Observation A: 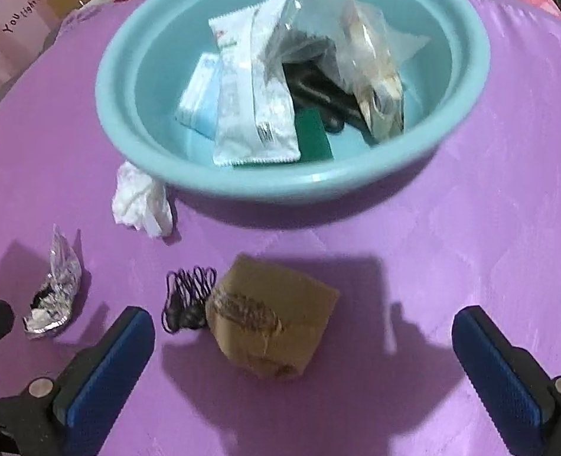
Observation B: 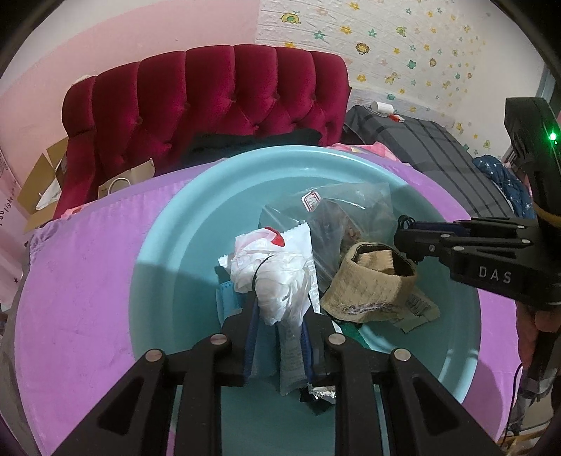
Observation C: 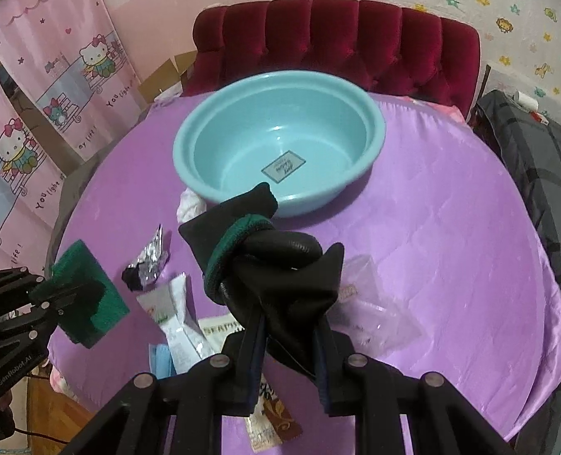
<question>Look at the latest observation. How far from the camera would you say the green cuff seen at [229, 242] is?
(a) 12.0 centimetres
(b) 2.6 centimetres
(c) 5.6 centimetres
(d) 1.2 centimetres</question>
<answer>(a) 12.0 centimetres</answer>
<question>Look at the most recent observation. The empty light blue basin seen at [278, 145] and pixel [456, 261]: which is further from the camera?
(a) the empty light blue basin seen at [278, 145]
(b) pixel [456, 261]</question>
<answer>(a) the empty light blue basin seen at [278, 145]</answer>
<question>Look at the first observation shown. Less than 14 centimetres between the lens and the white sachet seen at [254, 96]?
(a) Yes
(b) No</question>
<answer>(b) No</answer>
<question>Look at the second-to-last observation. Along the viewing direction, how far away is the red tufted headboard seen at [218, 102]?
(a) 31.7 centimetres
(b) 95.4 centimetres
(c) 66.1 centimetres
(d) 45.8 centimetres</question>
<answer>(c) 66.1 centimetres</answer>
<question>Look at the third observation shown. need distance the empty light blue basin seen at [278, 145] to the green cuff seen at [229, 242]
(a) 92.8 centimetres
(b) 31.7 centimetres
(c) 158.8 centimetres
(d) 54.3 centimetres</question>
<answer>(b) 31.7 centimetres</answer>
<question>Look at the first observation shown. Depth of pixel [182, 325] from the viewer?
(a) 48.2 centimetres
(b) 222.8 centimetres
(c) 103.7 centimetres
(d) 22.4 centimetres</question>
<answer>(d) 22.4 centimetres</answer>
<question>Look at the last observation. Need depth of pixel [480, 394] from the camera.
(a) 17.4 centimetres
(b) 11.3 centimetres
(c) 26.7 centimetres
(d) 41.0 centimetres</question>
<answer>(a) 17.4 centimetres</answer>
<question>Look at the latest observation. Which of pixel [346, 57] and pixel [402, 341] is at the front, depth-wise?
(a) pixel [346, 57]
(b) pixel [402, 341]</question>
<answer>(b) pixel [402, 341]</answer>
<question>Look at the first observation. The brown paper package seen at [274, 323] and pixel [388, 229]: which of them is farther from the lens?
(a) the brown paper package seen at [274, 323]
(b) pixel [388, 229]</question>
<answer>(b) pixel [388, 229]</answer>
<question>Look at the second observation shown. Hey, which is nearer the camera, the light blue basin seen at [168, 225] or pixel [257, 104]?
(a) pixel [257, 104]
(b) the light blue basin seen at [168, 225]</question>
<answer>(b) the light blue basin seen at [168, 225]</answer>
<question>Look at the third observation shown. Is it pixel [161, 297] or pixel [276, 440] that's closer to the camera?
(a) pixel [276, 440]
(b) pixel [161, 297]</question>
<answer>(a) pixel [276, 440]</answer>
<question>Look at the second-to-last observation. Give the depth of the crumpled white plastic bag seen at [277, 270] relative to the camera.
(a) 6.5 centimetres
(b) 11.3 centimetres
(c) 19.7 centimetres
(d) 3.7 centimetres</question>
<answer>(b) 11.3 centimetres</answer>
